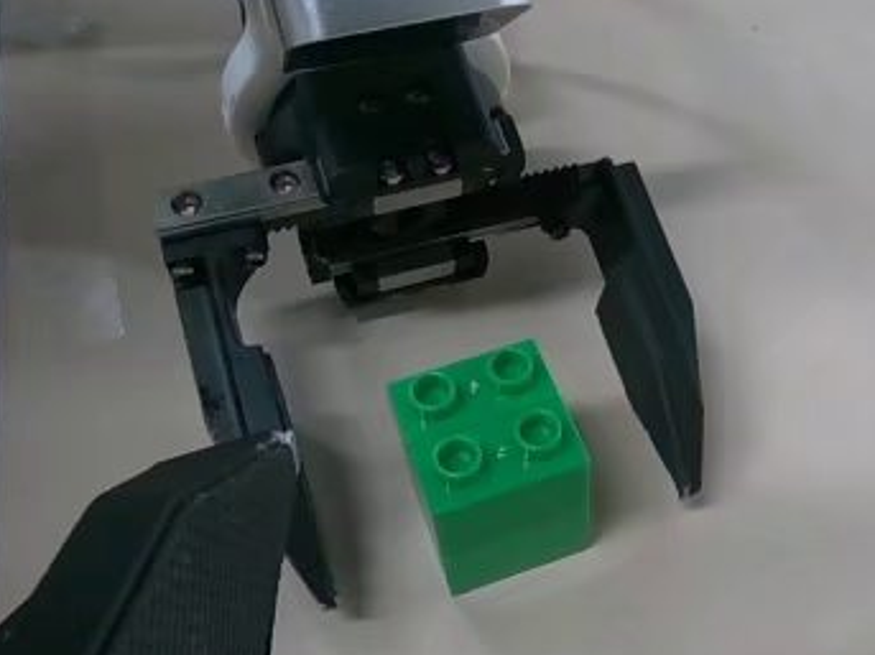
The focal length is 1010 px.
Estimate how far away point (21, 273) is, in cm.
25.6
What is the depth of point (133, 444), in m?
0.23
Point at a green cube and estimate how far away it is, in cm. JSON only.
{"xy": [491, 434], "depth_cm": 19.2}
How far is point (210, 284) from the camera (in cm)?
20.4
